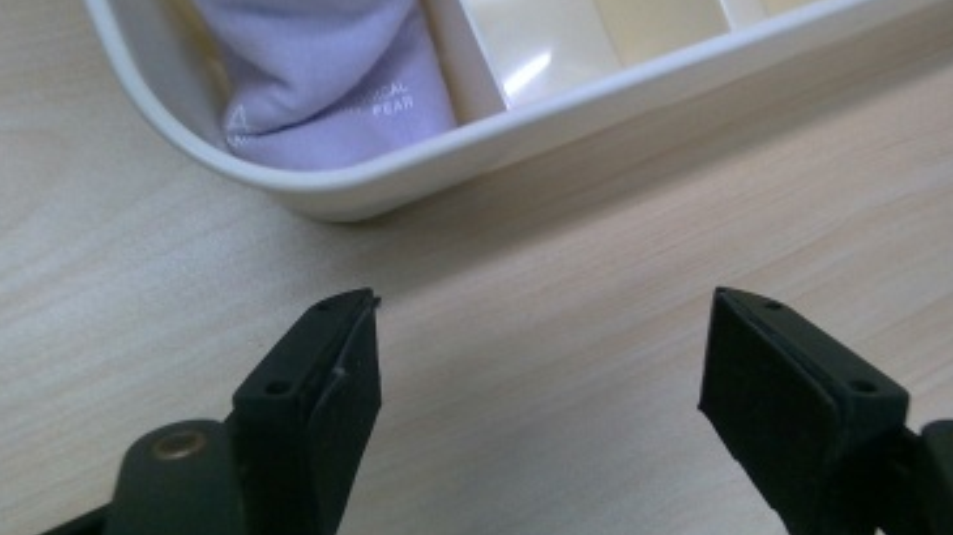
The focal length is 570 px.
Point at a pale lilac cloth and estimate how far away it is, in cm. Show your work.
Location: (340, 97)
Edges: (231, 82), (426, 33)
Span in pixels = sqrt((426 - 231)^2 + (82 - 33)^2) = 201 px
True span ≈ 4.4 cm
Distance from the camera = focal length * true span / span in pixels = 570 * 4.4 / 201 = 12.5 cm
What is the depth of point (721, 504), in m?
0.179
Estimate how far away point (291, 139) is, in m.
0.122
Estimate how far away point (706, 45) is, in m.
0.094
